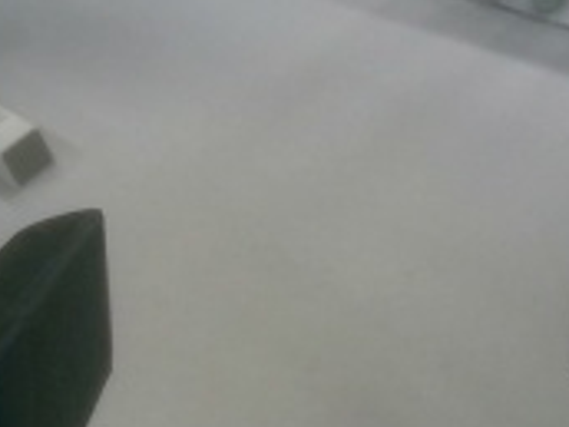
measured depth of the spot at pixel x=554, y=8: 28 centimeters
the spot at pixel x=315, y=415 z-depth: 19 centimeters
camera depth of the spot at pixel x=133, y=369: 21 centimeters
the spot at pixel x=81, y=153 camera depth: 28 centimeters
depth of the spot at pixel x=471, y=246: 22 centimeters
